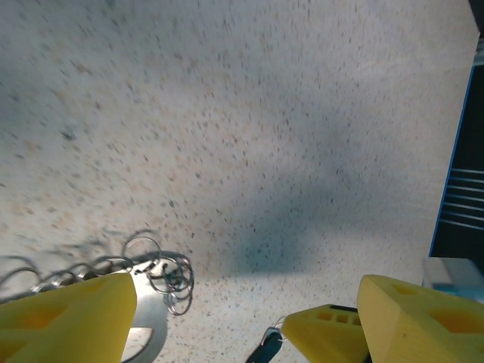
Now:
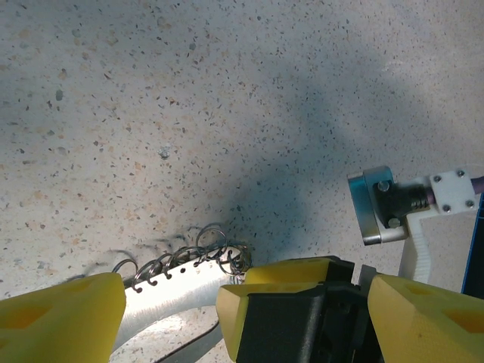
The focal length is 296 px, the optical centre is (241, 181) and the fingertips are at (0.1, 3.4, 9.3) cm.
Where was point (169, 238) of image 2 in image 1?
[80, 241]
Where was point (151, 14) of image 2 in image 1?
out of view
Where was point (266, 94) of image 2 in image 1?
[209, 71]
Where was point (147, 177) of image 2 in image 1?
[43, 161]
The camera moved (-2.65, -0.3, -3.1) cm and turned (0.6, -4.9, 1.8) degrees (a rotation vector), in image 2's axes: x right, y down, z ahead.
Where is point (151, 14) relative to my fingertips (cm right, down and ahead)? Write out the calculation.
Same point in image 1: out of view, so can't triangulate
Depth ≈ 17.3 cm
Right of the camera ≈ -5.4 cm
Down from the camera ≈ -9.9 cm
Offset = (right, down, depth) − fingertips = (-5.4, -9.9, 17.3) − (0.1, 3.4, 9.3) = (-5.5, -13.3, 8.0) cm
Between the fingers? no
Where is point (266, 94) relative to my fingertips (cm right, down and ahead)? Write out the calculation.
Same point in image 1: (209, 71)
Lens distortion: small
Corrected for the turn = (209, 71) rotated by (-0.6, 4.9, -1.8) degrees = (231, 76)
Shift in x = 231 − 266 = -35 px
Pixels from centre = 231 − 241 = -10 px
Depth = (focal length × move right − pixels from centre × move ahead) ÷ shift = (296 × (-2.65) − (-10) × (-3.1)) ÷ (-35) = (-784.4 − 31) ÷ (-35) = -815.4 ÷ (-35) = 23.3 cm
Right of the camera = (x − centre x) × depth ÷ focal length = (266 − 241) × 23.3 ÷ 296 = 2.0 cm
Down from the camera = (y − centre y) × depth ÷ focal length = (94 − 181) × 23.3 ÷ 296 = -6.8 cm
Offset = (right, down, depth) − fingertips = (2.0, -6.8, 23.3) − (0.1, 3.4, 9.3) = (1.9, -10.2, 14.0) cm
Between the fingers? no
